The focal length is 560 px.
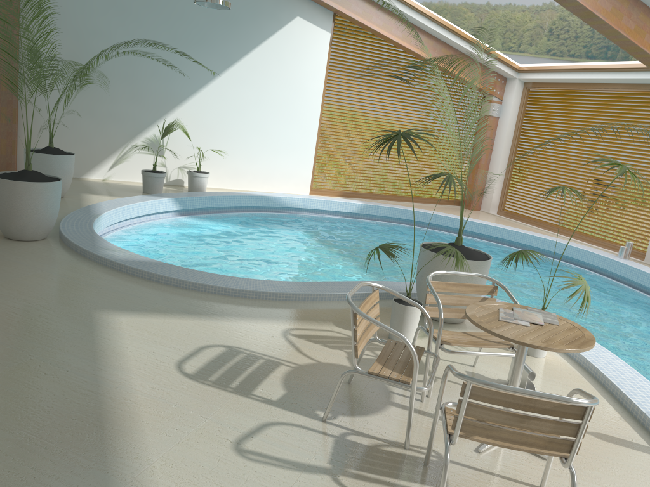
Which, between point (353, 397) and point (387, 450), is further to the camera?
point (353, 397)

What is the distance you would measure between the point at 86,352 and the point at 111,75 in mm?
7403

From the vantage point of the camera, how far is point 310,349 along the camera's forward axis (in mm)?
4176

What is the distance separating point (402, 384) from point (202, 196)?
23.5ft

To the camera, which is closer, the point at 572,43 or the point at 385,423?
the point at 385,423

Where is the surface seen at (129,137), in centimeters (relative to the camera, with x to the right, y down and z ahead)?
(-351, -190, 1012)

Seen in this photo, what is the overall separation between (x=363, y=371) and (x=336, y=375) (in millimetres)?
729

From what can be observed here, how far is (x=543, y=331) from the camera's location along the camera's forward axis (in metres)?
3.07

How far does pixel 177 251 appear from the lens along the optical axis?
7.22 metres

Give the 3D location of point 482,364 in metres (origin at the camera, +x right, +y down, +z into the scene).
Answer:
(1.21, 0.94, 4.34)

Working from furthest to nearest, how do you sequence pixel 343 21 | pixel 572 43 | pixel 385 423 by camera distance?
pixel 572 43
pixel 343 21
pixel 385 423

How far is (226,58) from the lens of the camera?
10434 millimetres

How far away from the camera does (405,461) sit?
2.94m

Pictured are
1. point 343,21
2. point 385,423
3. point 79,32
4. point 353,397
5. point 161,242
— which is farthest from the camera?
point 343,21

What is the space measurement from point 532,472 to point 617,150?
928cm

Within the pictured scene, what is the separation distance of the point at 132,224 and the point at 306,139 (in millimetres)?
4465

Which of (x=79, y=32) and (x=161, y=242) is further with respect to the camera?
(x=79, y=32)

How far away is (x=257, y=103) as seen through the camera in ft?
35.7

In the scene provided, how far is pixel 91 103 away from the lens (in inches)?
383

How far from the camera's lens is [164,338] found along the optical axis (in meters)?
4.00

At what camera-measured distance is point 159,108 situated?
10.2 meters

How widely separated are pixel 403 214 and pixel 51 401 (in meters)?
9.07

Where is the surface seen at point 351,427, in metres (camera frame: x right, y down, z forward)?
(0.15, 1.05, 3.19)
